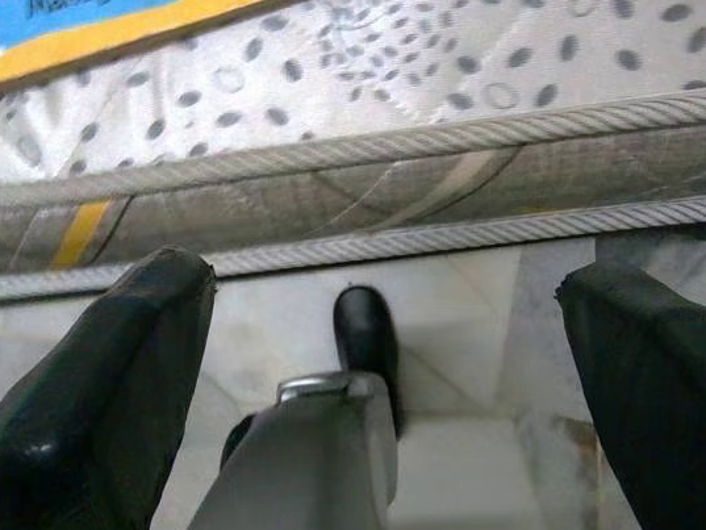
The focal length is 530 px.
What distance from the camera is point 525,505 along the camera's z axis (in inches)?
26.74

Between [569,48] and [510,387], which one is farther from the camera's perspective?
[510,387]

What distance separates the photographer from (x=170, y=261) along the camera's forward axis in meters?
0.09

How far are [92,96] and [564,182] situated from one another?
0.626 ft

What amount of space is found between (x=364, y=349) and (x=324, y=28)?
0.50m

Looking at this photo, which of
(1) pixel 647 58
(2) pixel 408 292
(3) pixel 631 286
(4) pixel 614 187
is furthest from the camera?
(2) pixel 408 292

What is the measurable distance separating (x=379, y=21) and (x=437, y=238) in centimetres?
10.5

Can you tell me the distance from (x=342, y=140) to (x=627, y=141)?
0.349ft

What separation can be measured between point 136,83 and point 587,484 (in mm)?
697

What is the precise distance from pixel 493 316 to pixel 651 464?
0.59 meters

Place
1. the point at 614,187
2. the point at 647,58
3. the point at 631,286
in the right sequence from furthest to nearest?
the point at 614,187
the point at 647,58
the point at 631,286

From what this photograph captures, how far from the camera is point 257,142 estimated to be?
202 mm

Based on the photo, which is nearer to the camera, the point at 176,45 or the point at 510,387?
the point at 176,45

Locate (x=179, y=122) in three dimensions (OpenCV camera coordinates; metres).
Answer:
(-0.068, -0.055, 0.202)

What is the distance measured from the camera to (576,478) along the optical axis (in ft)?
2.20

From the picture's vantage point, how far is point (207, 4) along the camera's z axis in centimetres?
19.1

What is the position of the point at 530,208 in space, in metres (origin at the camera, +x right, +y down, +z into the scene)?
(0.078, -0.025, 0.232)

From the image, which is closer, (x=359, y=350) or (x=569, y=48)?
(x=569, y=48)

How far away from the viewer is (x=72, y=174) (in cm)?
20.8

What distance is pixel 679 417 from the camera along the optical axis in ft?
0.23

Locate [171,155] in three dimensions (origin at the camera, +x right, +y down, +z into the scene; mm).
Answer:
(-72, -43, 205)

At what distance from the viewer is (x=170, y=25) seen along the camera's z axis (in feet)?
0.63

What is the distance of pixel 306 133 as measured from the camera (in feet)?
0.66
